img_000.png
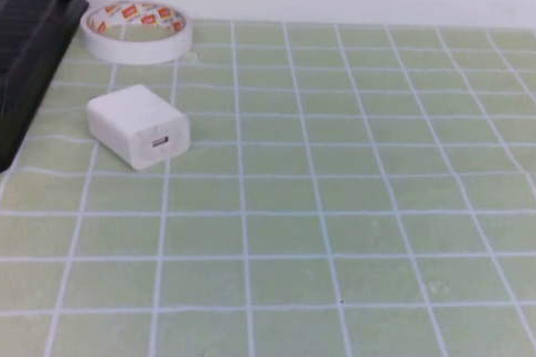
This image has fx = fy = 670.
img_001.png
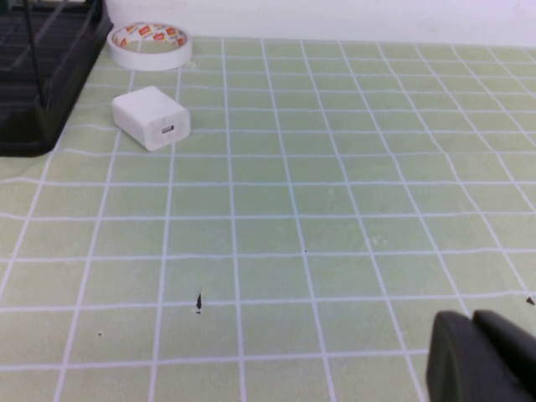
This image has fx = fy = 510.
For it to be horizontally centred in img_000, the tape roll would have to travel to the right.
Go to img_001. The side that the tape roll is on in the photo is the left.
